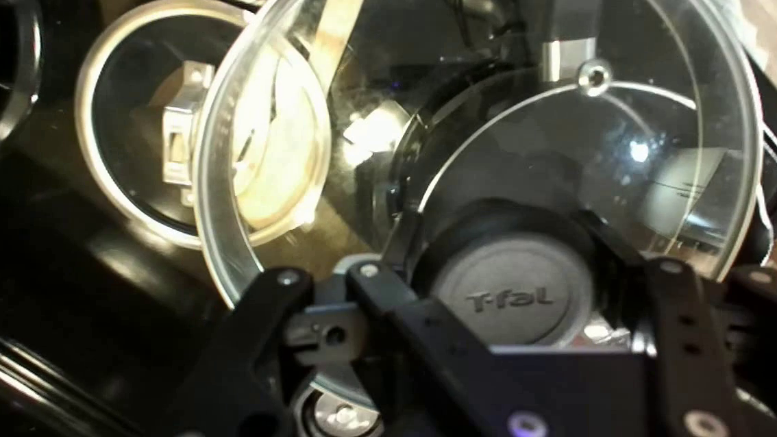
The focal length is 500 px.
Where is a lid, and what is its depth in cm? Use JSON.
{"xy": [379, 86], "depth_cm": 34.5}
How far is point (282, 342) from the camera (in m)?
0.102
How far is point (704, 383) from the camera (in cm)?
7.7
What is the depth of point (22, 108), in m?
0.348
